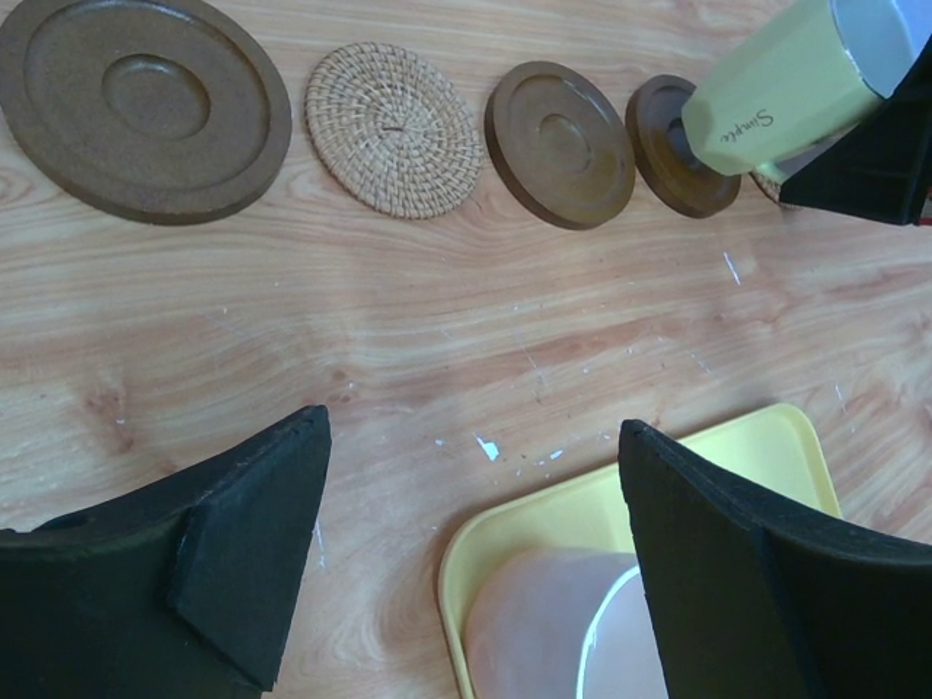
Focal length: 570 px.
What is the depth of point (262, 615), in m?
0.11
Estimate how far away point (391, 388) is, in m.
0.27
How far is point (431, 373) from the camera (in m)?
0.28
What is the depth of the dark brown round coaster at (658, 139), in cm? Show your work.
Physical span: about 10.6 cm
Edges: (643, 84), (711, 216)
Apparent span = sqrt((711 - 643)^2 + (216 - 84)^2) = 148 px
Distance from the camera = focal length * physical span / apparent span = 570 * 10.6 / 148 = 40.8 cm
